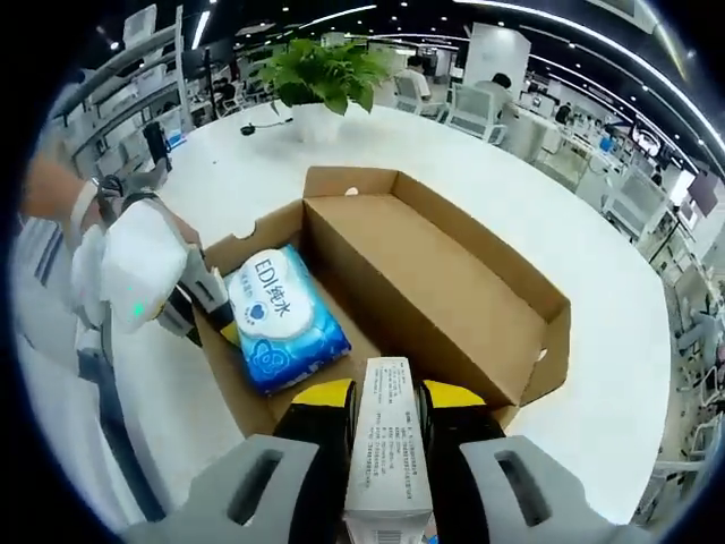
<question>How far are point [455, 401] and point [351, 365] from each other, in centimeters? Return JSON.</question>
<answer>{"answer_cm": 16.3}</answer>
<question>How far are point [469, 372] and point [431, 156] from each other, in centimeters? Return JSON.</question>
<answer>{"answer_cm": 56.4}</answer>
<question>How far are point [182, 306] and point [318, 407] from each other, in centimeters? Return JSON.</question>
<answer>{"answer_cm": 18.4}</answer>
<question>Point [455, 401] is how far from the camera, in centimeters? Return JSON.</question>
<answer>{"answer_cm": 8.4}</answer>
